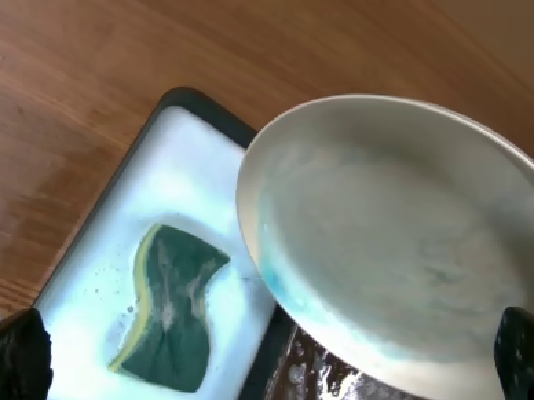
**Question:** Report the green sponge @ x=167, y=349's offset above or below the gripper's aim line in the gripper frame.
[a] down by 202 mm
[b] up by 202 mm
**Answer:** a

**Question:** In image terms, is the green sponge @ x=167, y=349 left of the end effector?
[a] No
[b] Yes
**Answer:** b

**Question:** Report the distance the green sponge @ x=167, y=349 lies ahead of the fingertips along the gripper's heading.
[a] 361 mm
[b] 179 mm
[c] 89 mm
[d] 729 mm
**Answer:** b

